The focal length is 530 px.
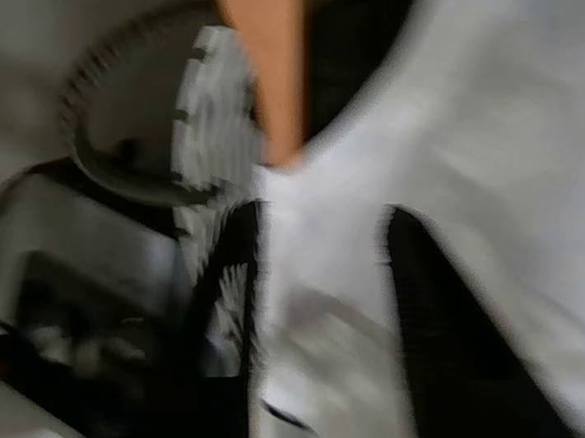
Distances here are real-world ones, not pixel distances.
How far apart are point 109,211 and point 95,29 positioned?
1.180 ft

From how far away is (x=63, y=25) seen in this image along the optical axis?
29.07 inches

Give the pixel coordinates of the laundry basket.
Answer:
(211, 111)

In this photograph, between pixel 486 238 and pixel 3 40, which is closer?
pixel 486 238

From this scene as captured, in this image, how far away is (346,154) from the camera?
0.287 m

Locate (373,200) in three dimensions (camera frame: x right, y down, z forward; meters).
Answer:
(0.043, -0.010, 0.291)

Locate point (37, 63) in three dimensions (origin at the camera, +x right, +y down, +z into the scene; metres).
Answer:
(-0.380, -0.231, 0.778)

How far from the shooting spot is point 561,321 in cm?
26.5

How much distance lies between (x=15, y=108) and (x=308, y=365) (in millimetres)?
740

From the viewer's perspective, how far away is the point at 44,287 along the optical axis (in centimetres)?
54.2

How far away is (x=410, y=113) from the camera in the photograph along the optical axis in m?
0.262

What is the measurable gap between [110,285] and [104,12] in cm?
39.8

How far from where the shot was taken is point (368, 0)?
28.4 cm

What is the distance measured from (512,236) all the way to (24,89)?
0.779m

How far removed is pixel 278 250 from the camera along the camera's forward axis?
334 mm

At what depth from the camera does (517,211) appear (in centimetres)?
26.0

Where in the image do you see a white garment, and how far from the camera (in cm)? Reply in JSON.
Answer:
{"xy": [532, 184], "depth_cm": 25.3}

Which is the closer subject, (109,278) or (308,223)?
(308,223)

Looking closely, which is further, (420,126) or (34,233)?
(34,233)
